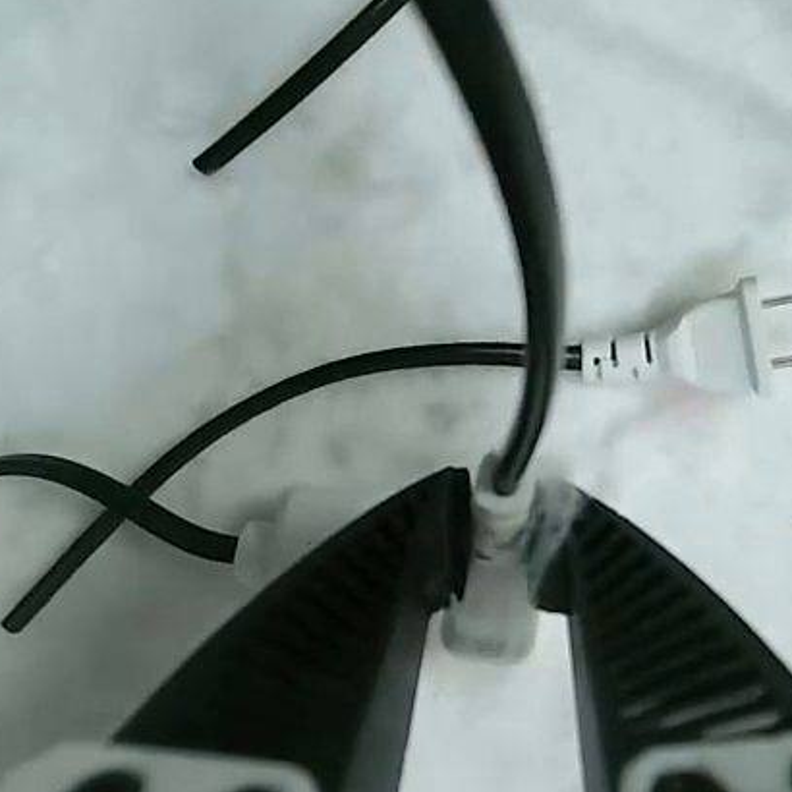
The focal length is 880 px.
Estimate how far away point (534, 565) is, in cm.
12.7
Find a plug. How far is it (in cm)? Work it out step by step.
Pixel: (713, 346)
Edges: (714, 390), (719, 296)
Size in pixels = sqrt((719 - 714)^2 + (390 - 296)^2) = 94 px
Actual size: about 1.9 cm
Distance = focal length * actual size / size in pixels = 880 * 1.9 / 94 = 17.8 cm
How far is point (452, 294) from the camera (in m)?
0.192
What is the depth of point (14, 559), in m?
0.174
